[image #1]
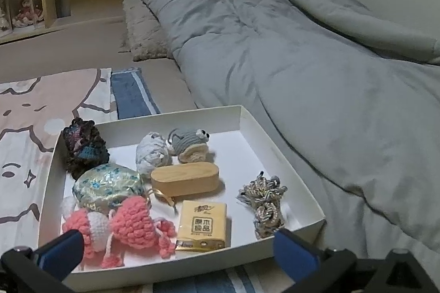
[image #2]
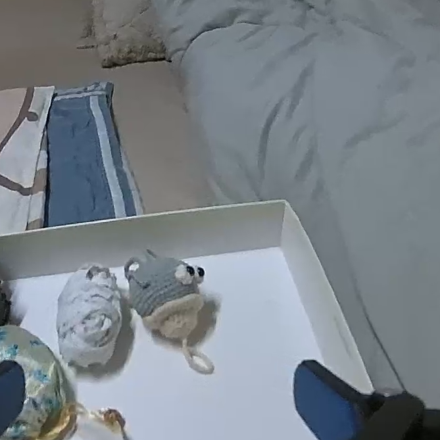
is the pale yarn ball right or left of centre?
left

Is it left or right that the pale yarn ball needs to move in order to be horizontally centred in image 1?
right

